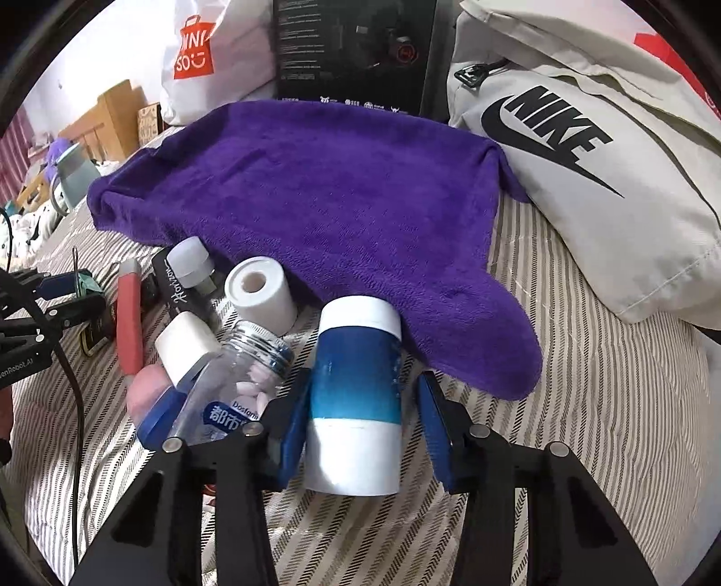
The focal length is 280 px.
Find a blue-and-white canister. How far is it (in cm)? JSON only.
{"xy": [356, 401], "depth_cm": 8.8}
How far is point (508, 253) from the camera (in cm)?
17.8
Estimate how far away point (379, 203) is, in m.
0.189
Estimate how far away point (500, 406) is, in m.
0.120
